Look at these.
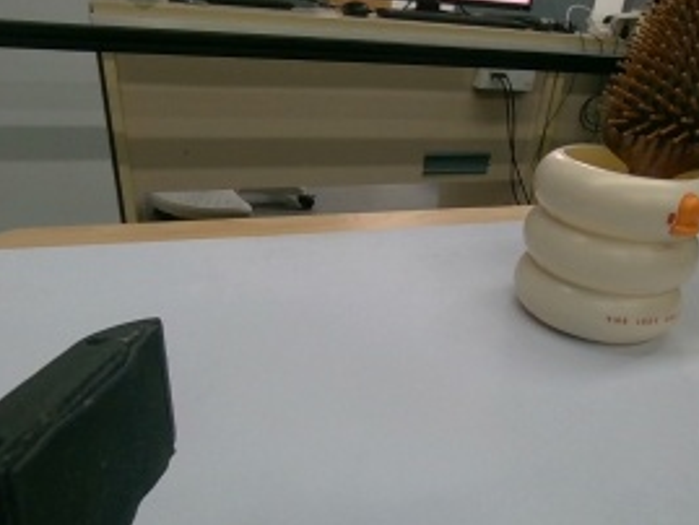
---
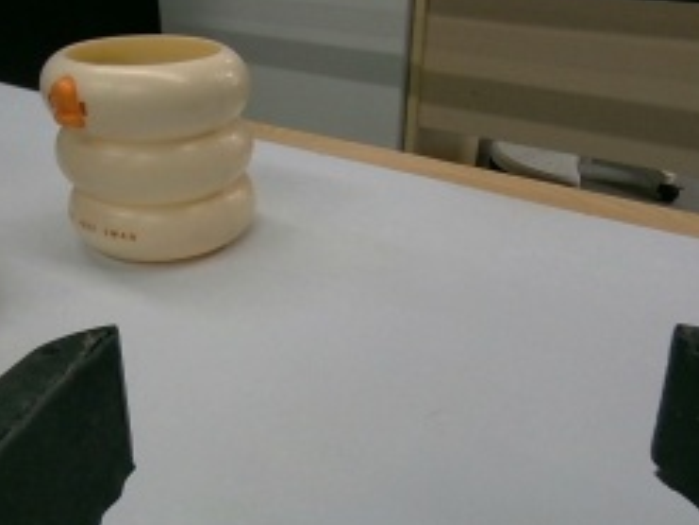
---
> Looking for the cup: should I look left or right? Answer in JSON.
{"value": "left"}
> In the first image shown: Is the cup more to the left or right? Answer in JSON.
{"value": "right"}
